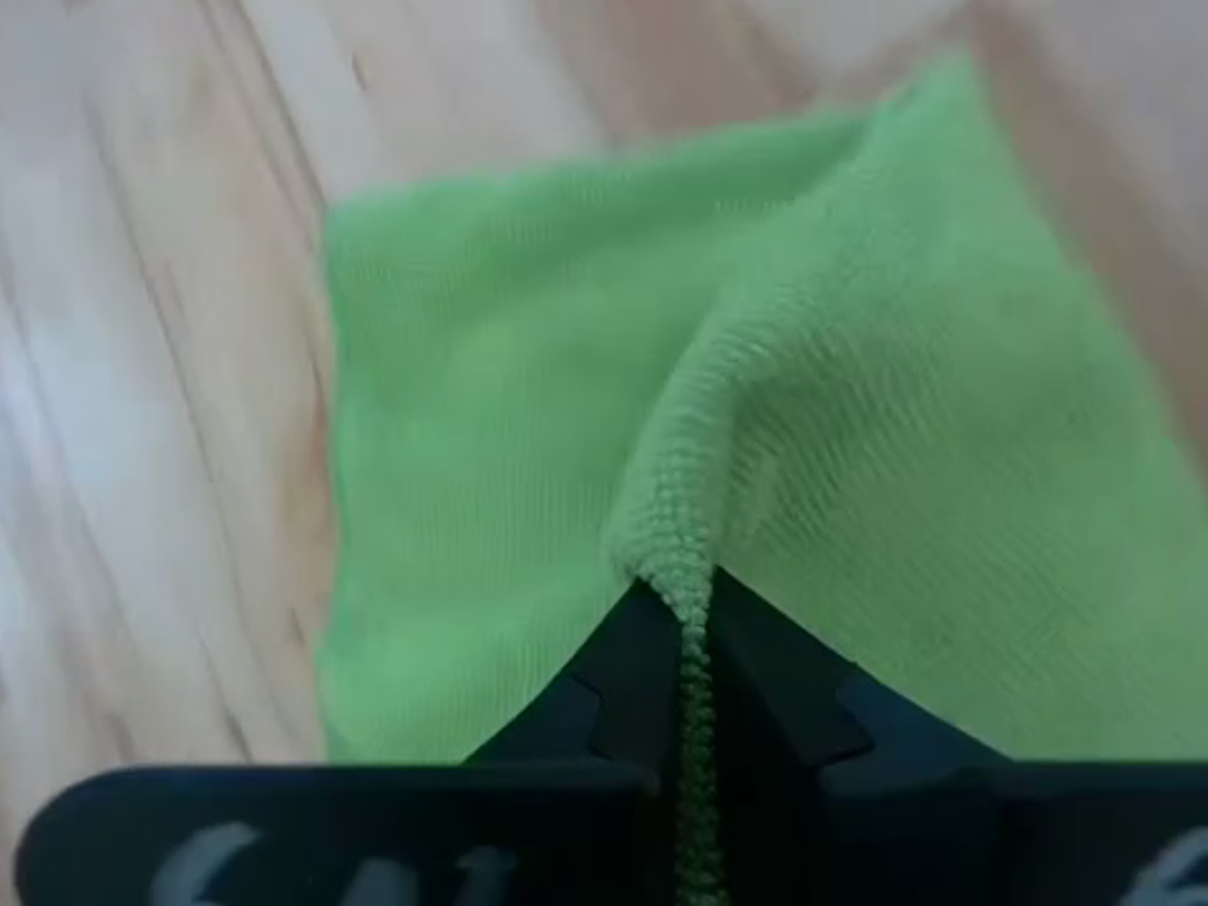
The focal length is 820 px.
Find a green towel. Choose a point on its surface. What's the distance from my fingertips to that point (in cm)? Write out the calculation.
Where the fingertips would meet: pixel (677, 603), depth ≈ 11.0 cm
Green towel: pixel (741, 351), depth ≈ 11.2 cm
Ahead = object depth - fingertip depth = 11.2 - 11.0 = 0.2 cm
Right of the fingertips ≈ 0.9 cm
Down from the fingertips ≈ -3.4 cm
Distance = sqrt(ahead^2 + right^2 + down^2) = sqrt(0.2^2 + 0.9^2 + (-3.4)^2) = 3.5 cm
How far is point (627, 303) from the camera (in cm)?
18.0
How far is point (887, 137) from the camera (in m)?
0.159
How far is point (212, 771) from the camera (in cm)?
3.6
